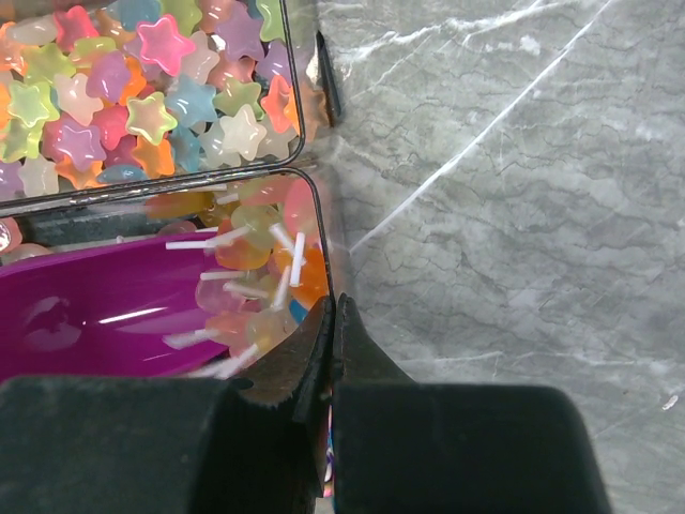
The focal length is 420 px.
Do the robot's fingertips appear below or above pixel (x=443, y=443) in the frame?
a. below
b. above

b

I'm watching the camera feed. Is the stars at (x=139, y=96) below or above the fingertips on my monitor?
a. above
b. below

a

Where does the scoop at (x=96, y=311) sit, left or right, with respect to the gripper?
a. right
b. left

b

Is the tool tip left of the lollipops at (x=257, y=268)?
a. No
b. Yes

a

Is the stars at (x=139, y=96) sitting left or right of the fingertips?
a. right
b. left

b

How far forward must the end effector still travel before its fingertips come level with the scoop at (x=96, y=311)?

1.1 centimetres

